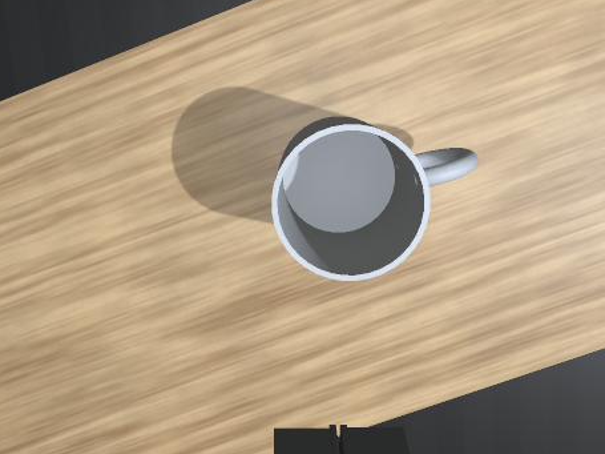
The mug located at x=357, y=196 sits 44.5 cm from the camera.
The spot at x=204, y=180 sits 44.6 cm from the camera.
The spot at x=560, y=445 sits 48.6 cm from the camera.
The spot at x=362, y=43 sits 42.9 cm from the camera.
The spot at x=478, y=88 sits 43.5 cm from the camera.
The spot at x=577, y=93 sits 43.6 cm from the camera.
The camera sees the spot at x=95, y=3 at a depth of 42.4 cm.
